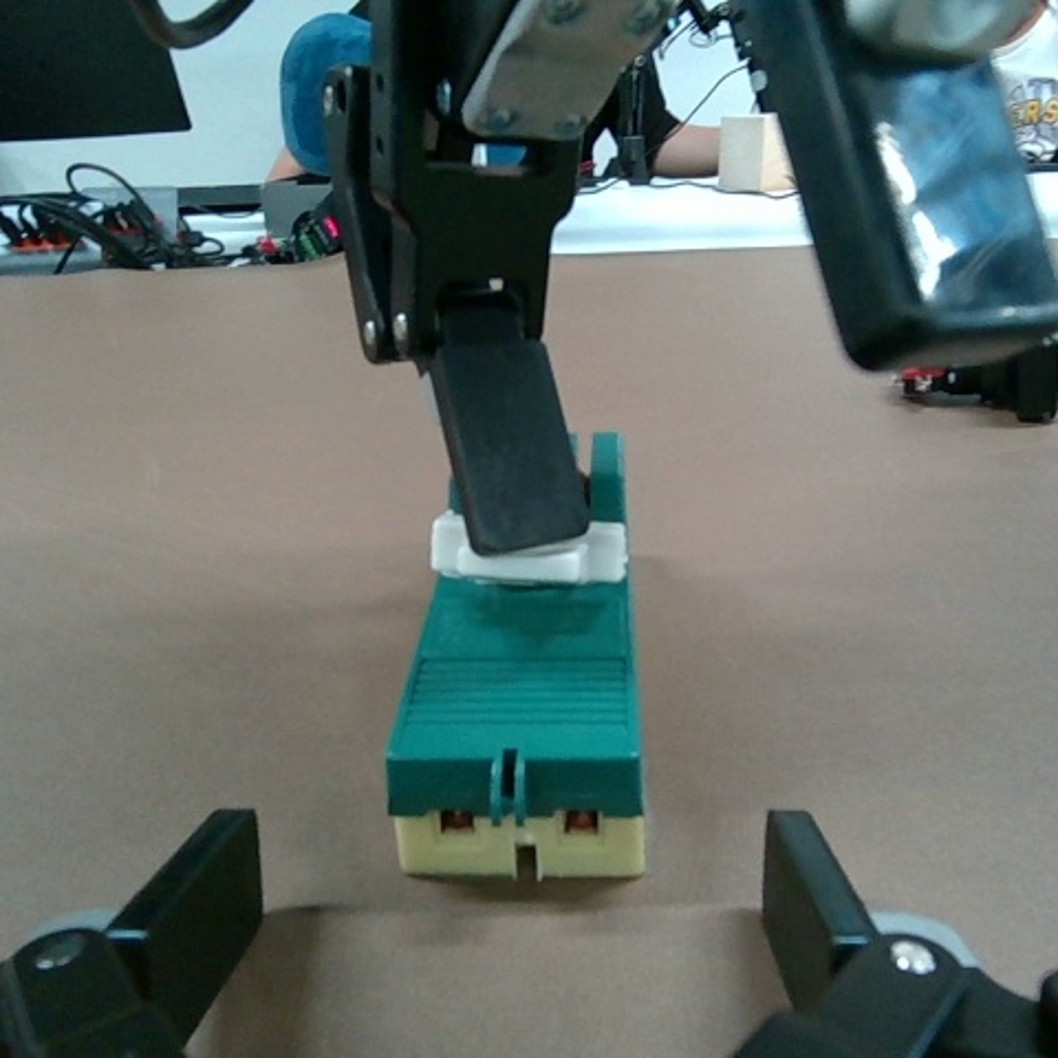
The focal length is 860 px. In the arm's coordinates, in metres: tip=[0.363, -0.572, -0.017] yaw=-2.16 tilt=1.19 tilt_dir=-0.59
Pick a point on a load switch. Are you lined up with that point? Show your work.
Load switch: pixel (514, 702)
Spot straight below the gripper: (510, 861)
Gap right in the picture ≈ 0.003 m
Gap up in the picture ≈ 0.004 m
Picture right, in the arm's axes = (cos(yaw), sin(yaw)) = (cos(-2.16), sin(-2.16)) = (-0.556, -0.831)
Picture up, in the arm's axes = (-sin(yaw), cos(yaw)) = (0.831, -0.556)
Move = gap right · picture right + gap up · picture up = 0.003 · (-0.556, -0.831) + 0.004 · (0.831, -0.556) = (0.002, -0.005) m
Target = tip + move = (0.363, -0.572) + (0.002, -0.005) = (0.365, -0.577) m
Distance to move = √(0.002² + (-0.005)²) = 0.005 m
Lined up (within 0.02 m)? 0.005 < 0.02, so yes
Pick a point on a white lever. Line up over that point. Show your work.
White lever: pixel (525, 556)
Spot straight below the gripper: (510, 861)
Gap right in the picture ≈ 0.005 m
Gap up in the picture ≈ 0.027 m
Picture right, in the arm's axes = (cos(yaw), sin(yaw)) = (cos(-2.16), sin(-2.16)) = (-0.556, -0.831)
Picture up, in the arm's axes = (-sin(yaw), cos(yaw)) = (0.831, -0.556)
Move = gap right · picture right + gap up · picture up = 0.005 · (-0.556, -0.831) + 0.027 · (0.831, -0.556) = (0.020, -0.019) m
Target = tip + move = (0.363, -0.572) + (0.020, -0.019) = (0.383, -0.591) m
Distance to move = √(0.020² + (-0.019)²) = 0.028 m
Lined up to begin with (within 0.02 m)? 0.028 ≥ 0.02, so no
